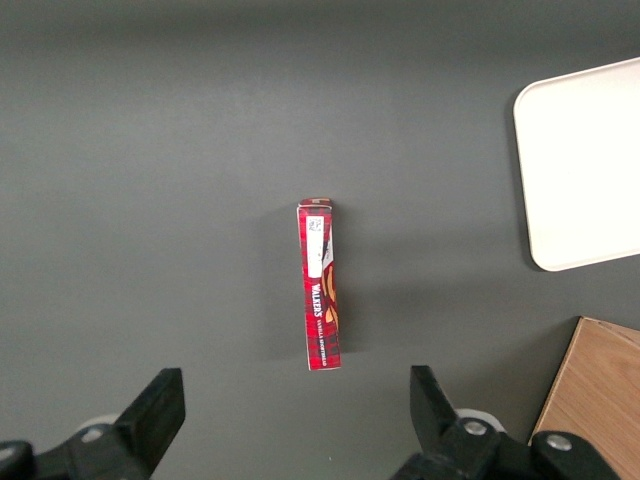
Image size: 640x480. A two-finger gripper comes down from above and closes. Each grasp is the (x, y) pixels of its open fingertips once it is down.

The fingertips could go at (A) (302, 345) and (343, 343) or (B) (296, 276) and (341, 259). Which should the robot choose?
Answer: B

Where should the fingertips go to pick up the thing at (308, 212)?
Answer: [[297, 288], [340, 285]]

